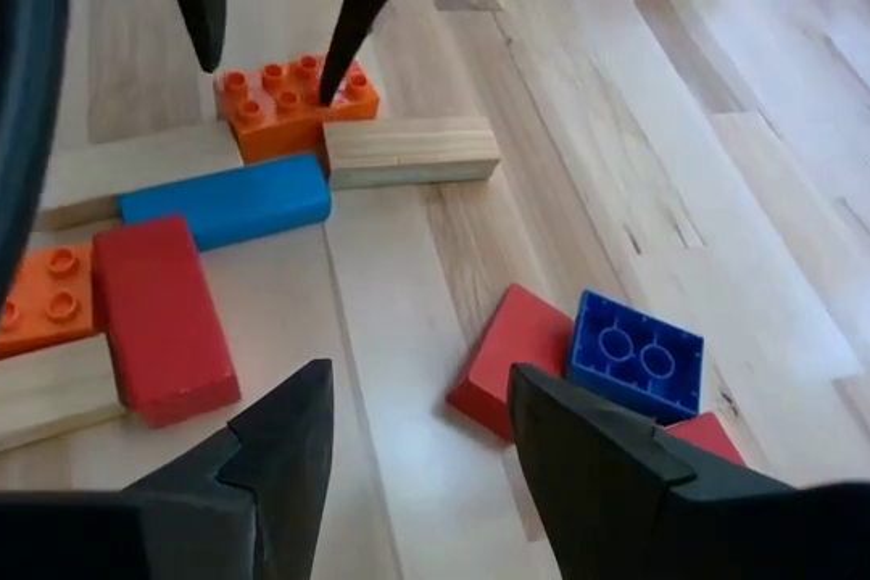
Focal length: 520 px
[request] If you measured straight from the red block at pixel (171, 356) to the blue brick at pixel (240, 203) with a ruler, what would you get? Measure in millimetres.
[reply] 68
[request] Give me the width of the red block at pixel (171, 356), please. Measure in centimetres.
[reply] 3.0
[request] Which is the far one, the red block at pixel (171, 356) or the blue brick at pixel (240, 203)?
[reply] blue brick
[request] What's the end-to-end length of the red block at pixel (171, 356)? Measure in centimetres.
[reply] 6.3
